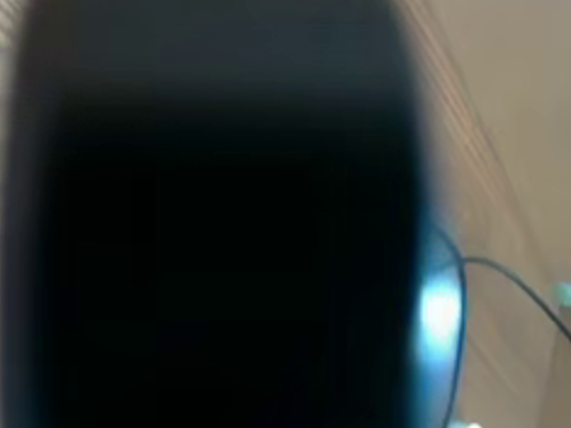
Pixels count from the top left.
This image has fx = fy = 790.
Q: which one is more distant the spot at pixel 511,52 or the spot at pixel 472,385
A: the spot at pixel 472,385
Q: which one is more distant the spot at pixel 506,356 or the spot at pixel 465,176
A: the spot at pixel 506,356
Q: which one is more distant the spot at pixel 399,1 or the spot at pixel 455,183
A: the spot at pixel 455,183
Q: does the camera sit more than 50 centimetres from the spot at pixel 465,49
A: yep
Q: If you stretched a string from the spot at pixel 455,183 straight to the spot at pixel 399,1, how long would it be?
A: approx. 18 centimetres
